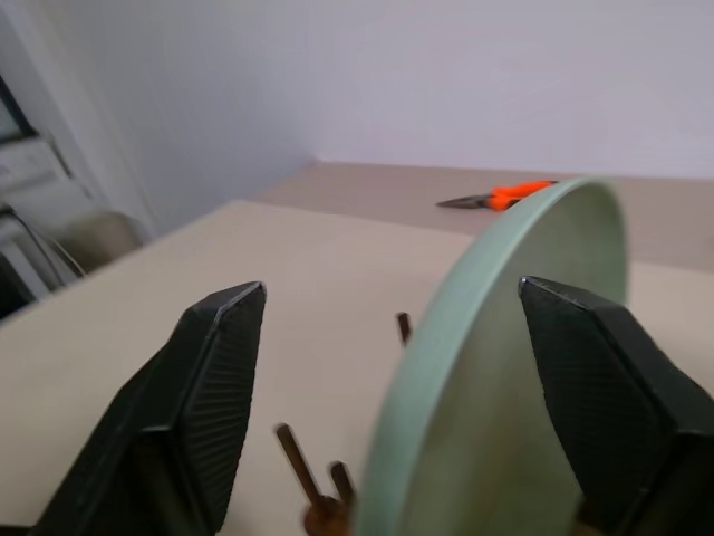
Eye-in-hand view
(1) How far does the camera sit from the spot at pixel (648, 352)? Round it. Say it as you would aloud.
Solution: Seven centimetres
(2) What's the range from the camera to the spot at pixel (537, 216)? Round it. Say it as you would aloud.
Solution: Eleven centimetres
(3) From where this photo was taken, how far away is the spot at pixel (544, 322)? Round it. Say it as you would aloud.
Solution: Nine centimetres
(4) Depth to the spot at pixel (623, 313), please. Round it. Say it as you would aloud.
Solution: Seven centimetres
